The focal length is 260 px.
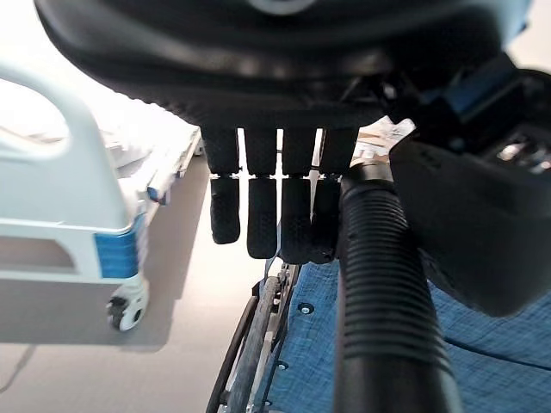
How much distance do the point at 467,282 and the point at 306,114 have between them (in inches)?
2.29

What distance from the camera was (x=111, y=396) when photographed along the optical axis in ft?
1.960

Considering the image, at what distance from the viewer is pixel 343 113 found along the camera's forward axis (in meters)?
0.068

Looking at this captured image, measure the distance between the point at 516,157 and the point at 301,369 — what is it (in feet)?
0.904

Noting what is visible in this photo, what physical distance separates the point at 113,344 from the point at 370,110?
880 millimetres

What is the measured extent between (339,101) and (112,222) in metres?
0.474

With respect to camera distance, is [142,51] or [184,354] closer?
[142,51]

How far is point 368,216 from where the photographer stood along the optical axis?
74 mm

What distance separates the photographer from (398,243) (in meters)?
0.066

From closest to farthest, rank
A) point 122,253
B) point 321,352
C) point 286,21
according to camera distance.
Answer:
1. point 286,21
2. point 321,352
3. point 122,253

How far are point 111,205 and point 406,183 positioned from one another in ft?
1.517

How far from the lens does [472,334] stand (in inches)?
7.45

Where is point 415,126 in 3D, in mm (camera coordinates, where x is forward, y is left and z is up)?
(60, -29, 20)

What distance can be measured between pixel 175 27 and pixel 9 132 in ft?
1.539

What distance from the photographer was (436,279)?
0.070m

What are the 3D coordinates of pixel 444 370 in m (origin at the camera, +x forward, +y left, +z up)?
(0.046, -0.027, -0.027)

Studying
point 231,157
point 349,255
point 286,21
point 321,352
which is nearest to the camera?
point 286,21

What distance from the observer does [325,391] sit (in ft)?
0.907

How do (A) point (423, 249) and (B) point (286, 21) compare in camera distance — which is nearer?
(B) point (286, 21)

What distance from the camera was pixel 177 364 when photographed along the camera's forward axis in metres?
0.677

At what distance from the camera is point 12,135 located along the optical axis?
1.136 feet

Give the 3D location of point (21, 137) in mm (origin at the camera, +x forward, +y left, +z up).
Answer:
(353, 366, 107)

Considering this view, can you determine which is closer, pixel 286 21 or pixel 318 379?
pixel 286 21
